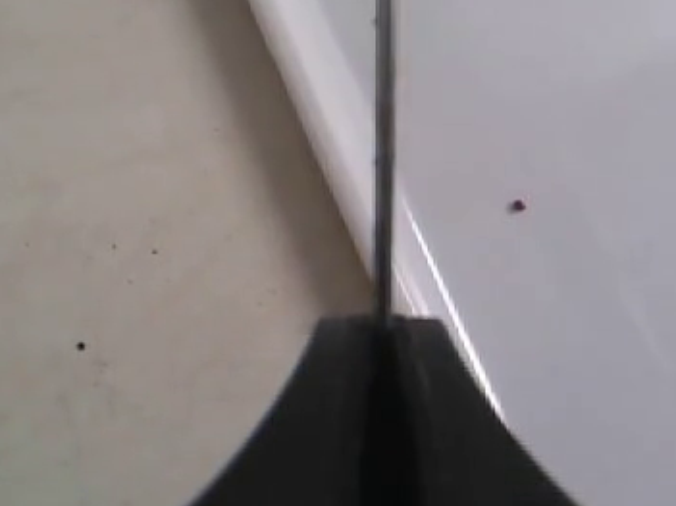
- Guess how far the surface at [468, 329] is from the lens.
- 237 mm.
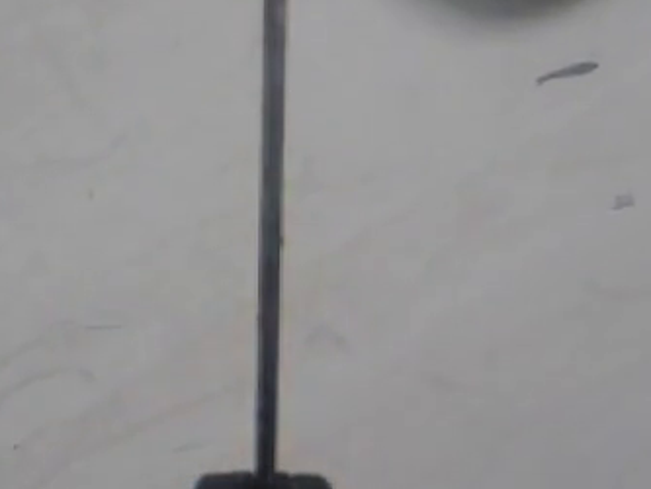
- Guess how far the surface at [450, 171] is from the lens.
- 223 mm.
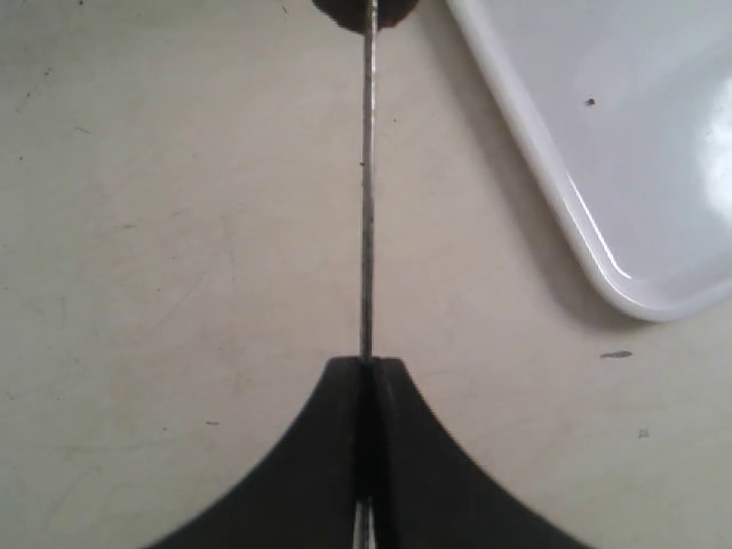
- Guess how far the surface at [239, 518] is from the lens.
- 63 mm.
